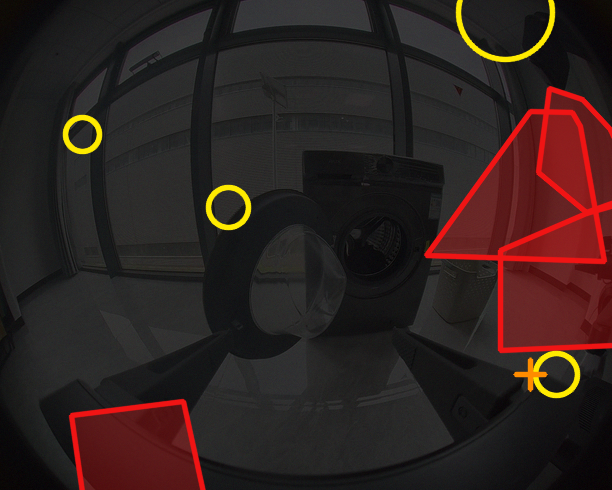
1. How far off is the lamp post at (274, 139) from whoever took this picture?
It's about 1063 mm away.
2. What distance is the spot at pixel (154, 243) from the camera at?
Roughly 1280 mm from the viewpoint.
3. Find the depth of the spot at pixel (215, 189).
1172 mm or so.
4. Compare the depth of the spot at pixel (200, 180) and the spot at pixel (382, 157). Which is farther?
The spot at pixel (200, 180) is farther.
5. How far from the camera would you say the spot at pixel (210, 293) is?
Its depth is about 262 mm.
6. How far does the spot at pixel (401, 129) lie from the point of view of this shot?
The spot at pixel (401, 129) sits about 967 mm away.
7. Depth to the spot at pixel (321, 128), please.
Roughly 1058 mm from the viewpoint.
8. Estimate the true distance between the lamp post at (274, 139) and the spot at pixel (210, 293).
It's about 1146 mm.
